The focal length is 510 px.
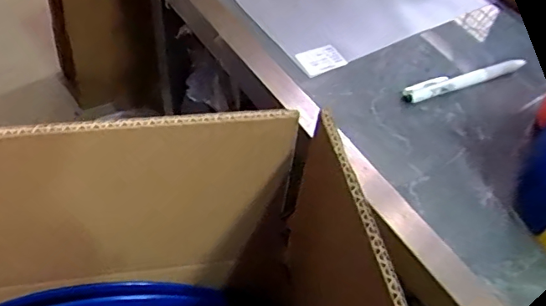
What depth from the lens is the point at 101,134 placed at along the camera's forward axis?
0.299 meters

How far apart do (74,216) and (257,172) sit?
133 millimetres

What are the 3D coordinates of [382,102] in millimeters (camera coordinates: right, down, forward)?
(93, -43, 434)

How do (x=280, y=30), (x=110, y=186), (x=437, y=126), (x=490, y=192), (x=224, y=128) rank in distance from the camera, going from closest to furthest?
1. (x=224, y=128)
2. (x=110, y=186)
3. (x=490, y=192)
4. (x=437, y=126)
5. (x=280, y=30)

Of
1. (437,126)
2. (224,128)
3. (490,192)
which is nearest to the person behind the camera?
(224,128)

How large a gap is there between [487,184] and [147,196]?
25.5cm

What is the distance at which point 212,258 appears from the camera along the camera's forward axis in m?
0.447

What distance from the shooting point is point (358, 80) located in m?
0.468

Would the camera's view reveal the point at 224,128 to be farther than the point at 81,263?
No

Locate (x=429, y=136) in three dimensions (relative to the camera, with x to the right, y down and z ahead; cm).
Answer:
(13.0, -1.4, 42.9)

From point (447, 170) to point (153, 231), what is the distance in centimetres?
23.6

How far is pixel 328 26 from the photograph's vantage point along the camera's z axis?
1.581 feet

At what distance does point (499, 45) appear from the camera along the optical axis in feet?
1.665

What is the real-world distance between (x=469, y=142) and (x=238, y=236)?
207 mm

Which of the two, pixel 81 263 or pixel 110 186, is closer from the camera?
pixel 110 186

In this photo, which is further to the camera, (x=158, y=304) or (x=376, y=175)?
(x=158, y=304)

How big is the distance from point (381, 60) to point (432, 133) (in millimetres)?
87

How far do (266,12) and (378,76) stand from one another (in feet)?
0.412

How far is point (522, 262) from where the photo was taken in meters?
0.355

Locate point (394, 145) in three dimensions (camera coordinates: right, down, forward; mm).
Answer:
(101, -7, 427)

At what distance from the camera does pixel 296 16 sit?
496 millimetres

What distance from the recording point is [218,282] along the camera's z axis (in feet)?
1.531

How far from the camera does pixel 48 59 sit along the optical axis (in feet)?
3.717
